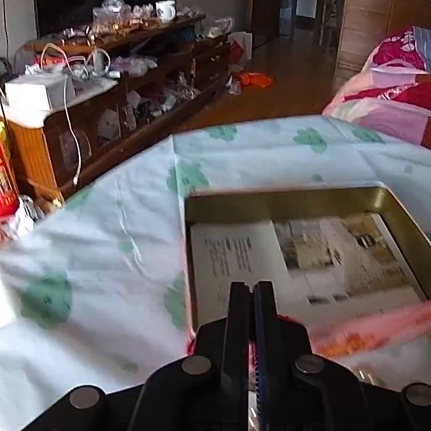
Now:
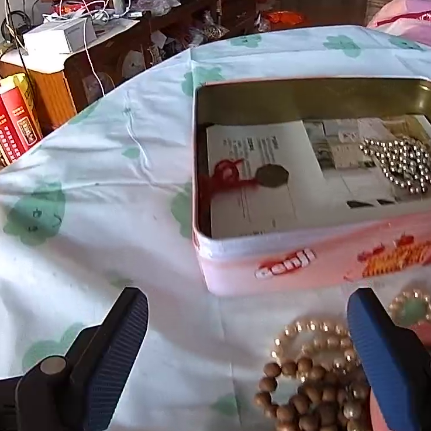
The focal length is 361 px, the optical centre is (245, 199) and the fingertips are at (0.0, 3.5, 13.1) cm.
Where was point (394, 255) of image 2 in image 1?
[343, 344]
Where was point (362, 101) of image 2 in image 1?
[325, 203]
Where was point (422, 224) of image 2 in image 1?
[368, 320]
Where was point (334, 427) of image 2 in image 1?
out of view
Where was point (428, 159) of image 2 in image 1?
[379, 256]
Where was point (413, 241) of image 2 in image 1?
[359, 335]
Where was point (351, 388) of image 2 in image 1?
out of view
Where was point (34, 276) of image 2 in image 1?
[51, 356]
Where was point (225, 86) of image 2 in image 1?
[209, 196]
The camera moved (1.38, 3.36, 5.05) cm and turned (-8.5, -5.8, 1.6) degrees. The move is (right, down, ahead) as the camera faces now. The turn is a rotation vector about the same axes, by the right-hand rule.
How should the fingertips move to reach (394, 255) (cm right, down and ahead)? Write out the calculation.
Match in image 1: (343, 344)
Lens distortion: too large to triangulate
Estimated depth ≈ 17.6 cm
Right of the camera ≈ 7.8 cm
Down from the camera ≈ 2.9 cm
From the fingertips = (right, down, depth) - fingertips = (7.8, 2.9, 17.6) - (0.0, 3.5, 13.1) = (7.8, -0.6, 4.5) cm
If I closed now, would that point be between the fingertips? no
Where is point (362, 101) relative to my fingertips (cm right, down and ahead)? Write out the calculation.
Match in image 1: (325, 203)
Lens distortion: too large to triangulate
Estimated depth ≈ 28.0 cm
Right of the camera ≈ 9.7 cm
Down from the camera ≈ -8.1 cm
From the fingertips = (right, down, depth) - fingertips = (9.7, -8.1, 28.0) - (0.0, 3.5, 13.1) = (9.7, -11.6, 14.9) cm
If I closed now, would that point be between the fingertips? no
